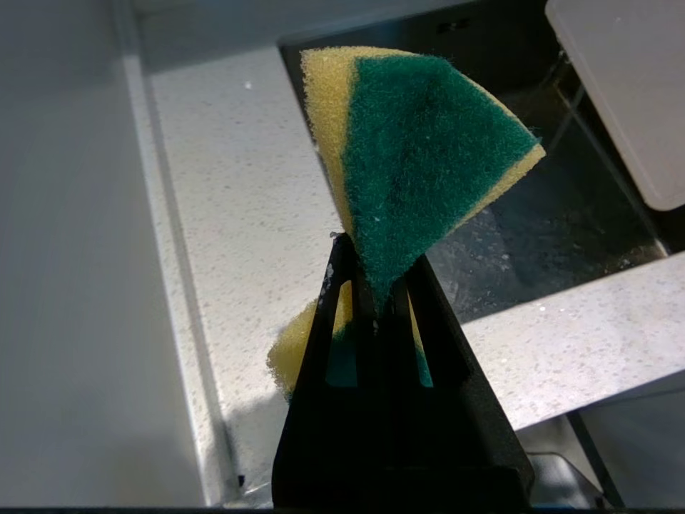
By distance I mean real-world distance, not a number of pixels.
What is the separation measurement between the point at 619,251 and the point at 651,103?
425 mm

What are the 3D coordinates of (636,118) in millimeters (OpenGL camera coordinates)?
(225, 107, -358)

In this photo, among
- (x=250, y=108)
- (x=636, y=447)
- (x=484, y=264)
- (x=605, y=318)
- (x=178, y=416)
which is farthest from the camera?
(x=636, y=447)

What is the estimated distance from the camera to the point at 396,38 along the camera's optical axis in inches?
24.88

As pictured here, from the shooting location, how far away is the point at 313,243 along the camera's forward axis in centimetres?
46.4

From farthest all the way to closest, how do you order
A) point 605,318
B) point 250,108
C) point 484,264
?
1. point 484,264
2. point 250,108
3. point 605,318

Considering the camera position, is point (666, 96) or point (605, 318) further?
point (605, 318)

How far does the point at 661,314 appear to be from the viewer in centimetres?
43.4

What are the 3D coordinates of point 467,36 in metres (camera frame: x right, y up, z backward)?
(0.180, 0.318, -0.670)

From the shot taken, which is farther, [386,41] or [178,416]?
[386,41]

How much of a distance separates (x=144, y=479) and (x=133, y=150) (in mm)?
306

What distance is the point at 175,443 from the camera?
307 mm

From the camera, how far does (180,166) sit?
19.64 inches

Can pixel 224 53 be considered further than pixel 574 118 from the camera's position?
No

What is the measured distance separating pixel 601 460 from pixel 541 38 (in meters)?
0.930

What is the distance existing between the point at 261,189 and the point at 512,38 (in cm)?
47.7

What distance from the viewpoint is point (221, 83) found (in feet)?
1.782

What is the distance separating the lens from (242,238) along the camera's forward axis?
1.528 ft

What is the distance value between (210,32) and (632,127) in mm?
471

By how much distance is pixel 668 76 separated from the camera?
34.5 centimetres

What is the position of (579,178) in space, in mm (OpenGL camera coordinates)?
(388, 128, -767)

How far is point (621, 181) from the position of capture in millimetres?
752

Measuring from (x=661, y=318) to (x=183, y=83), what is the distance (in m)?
0.562
